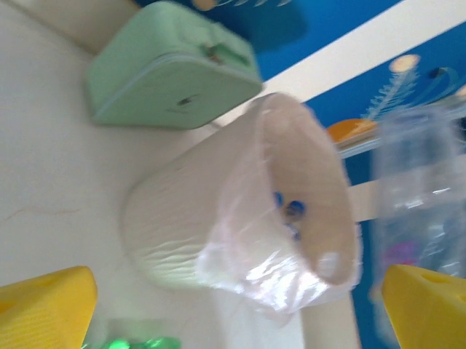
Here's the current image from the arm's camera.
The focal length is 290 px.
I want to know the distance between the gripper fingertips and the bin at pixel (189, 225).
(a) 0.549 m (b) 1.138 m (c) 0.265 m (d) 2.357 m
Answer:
c
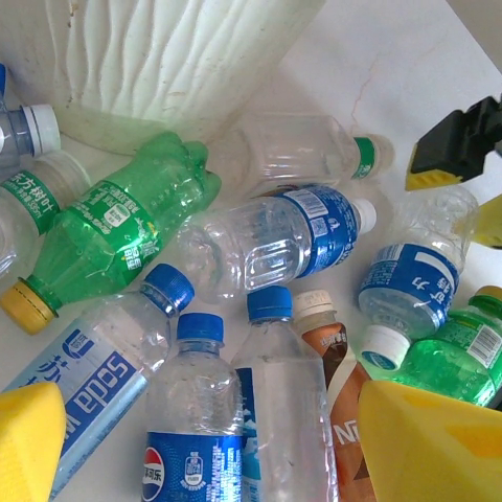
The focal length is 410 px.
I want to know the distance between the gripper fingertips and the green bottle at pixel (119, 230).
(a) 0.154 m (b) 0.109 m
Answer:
a
